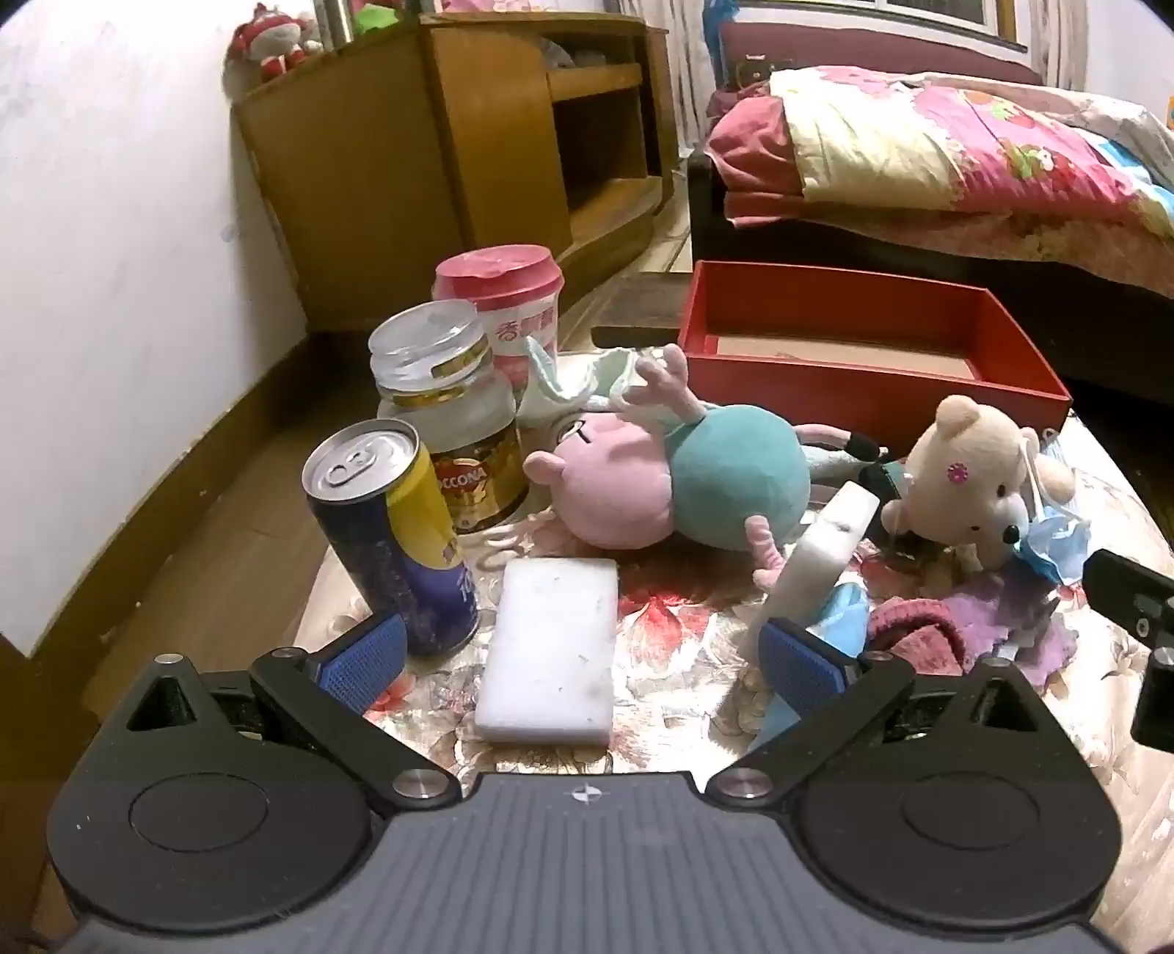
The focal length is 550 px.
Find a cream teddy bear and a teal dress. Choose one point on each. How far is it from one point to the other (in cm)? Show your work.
Cream teddy bear: pixel (968, 470), depth ≈ 21.3 cm
Teal dress: pixel (740, 475), depth ≈ 25.3 cm
Difference in the image plane ≈ 10.8 cm
Depth difference = 25.3 - 21.3 = 4.0 cm
Straight-line distance = √(difference in the image plane² + depth difference²) = √(10.8² + 4.0²) = 11.5 cm
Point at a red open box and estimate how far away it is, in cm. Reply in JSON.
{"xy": [866, 351], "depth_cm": 43.7}
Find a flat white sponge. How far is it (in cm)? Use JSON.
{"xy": [550, 646], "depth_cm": 24.4}
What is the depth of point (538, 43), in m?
0.75
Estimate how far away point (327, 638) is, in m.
0.27
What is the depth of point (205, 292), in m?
0.75
